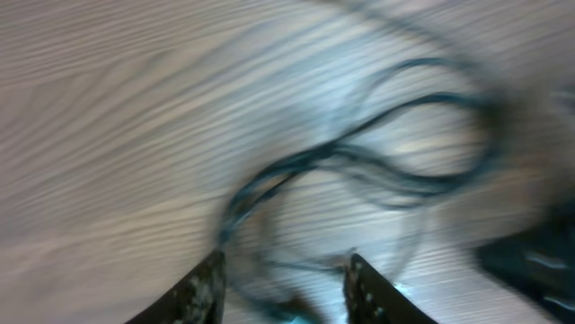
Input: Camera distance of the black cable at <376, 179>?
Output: 23.4 cm, roughly.
